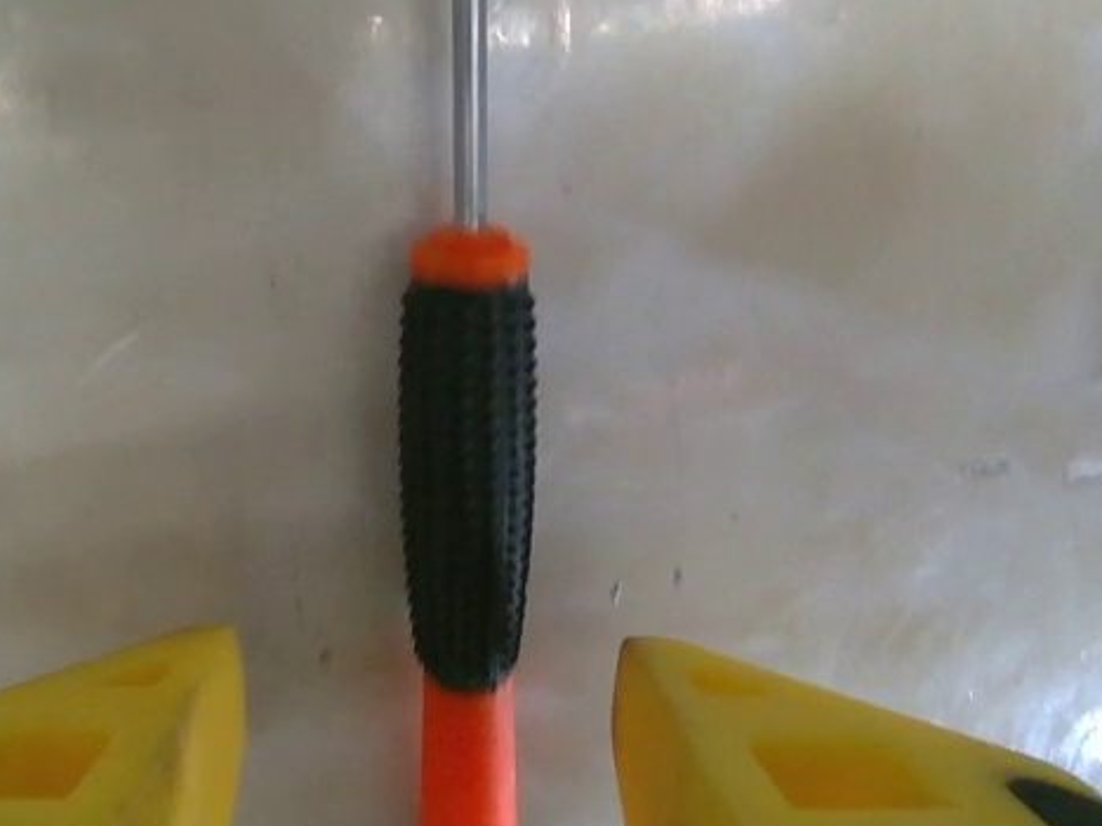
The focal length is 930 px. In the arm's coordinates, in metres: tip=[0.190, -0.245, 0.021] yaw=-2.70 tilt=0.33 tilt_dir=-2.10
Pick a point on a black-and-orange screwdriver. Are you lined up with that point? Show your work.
Black-and-orange screwdriver: at (469, 450)
Going straight down, the gripper lands at: (432, 679)
Gap right in the image ≈ 0.003 m
Gap up in the image ≈ 0.025 m
Image right, in the arm's axes = (cos(yaw), sin(yaw)) = (cos(-2.70), sin(-2.70)) = (-0.904, -0.427)
Image up, in the arm's axes = (-sin(yaw), cos(yaw)) = (0.427, -0.904)
Move = gap right × image right + gap up × image up = 0.003 × (-0.904, -0.427) + 0.025 × (0.427, -0.904) = (0.008, -0.024) m
New position = tip + move = (0.190, -0.245) + (0.008, -0.024) = (0.198, -0.269) m
Length of the move = √(0.008² + (-0.024)²) = 0.025 m
Lined up (within 0.02 m)? 0.025 ≥ 0.02, so no
